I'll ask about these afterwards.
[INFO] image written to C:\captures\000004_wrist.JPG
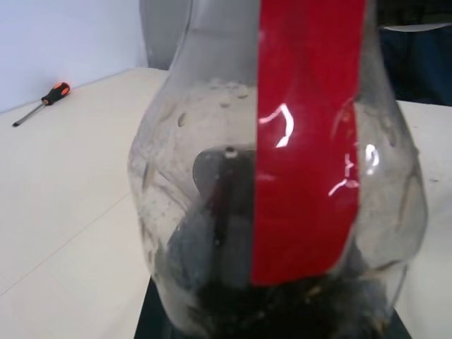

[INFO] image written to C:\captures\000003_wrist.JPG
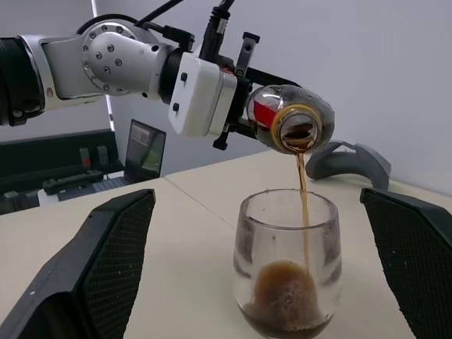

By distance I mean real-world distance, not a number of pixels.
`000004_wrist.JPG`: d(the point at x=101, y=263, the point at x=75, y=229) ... 2.2 inches
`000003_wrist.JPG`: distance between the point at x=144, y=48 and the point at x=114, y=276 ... 8.5 inches
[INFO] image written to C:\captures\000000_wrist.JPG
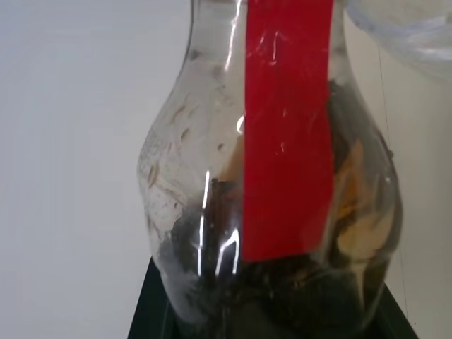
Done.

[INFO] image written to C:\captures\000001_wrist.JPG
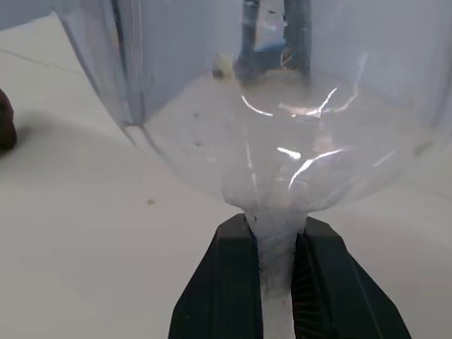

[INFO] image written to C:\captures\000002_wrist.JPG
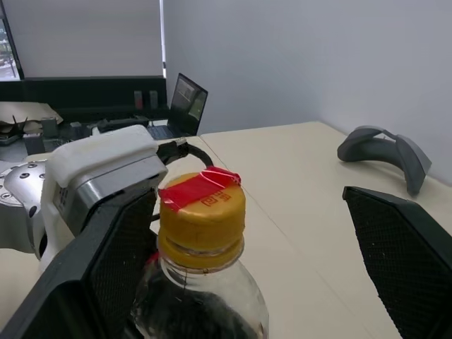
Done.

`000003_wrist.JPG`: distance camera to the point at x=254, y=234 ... 8.2 inches
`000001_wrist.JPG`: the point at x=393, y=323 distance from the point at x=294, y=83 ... 2.0 inches
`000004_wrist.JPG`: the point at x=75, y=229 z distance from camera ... 10.5 inches
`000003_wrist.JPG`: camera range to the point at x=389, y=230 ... 3.4 inches
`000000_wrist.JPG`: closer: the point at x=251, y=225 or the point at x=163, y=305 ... The point at x=163, y=305
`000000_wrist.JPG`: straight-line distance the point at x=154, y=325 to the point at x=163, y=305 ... 0.2 inches
